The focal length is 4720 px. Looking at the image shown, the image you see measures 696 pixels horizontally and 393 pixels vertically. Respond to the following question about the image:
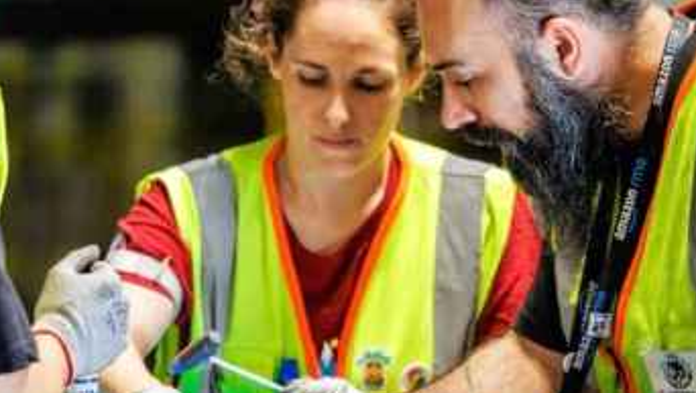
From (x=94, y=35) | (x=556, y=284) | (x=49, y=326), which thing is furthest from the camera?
(x=94, y=35)

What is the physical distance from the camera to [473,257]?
6.46 meters

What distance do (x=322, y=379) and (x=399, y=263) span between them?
435mm

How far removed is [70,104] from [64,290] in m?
6.73

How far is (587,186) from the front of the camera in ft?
18.2

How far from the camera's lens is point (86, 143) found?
39.5ft

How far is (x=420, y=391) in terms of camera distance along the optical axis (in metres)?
6.00

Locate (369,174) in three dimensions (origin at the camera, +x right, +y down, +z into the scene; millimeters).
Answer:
(29, -31, 6515)

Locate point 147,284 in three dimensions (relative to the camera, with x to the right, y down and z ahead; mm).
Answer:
(-270, 118, 6357)

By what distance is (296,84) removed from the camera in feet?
21.0

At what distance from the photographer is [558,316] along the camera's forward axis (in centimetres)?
592

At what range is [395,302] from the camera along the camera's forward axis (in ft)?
20.9

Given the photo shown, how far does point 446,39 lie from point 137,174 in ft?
21.4

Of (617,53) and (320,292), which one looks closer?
(617,53)

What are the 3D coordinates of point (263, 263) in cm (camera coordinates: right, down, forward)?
(-11, 9, 642)

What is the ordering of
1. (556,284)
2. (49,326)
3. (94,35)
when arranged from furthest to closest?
(94,35)
(556,284)
(49,326)

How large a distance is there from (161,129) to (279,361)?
5.53 meters

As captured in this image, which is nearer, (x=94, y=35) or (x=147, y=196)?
(x=147, y=196)

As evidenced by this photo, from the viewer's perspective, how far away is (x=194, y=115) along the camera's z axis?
1176cm

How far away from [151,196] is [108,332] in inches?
58.2

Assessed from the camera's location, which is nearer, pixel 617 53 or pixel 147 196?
pixel 617 53

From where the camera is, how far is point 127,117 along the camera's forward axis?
39.0ft

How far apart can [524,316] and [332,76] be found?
0.51 meters
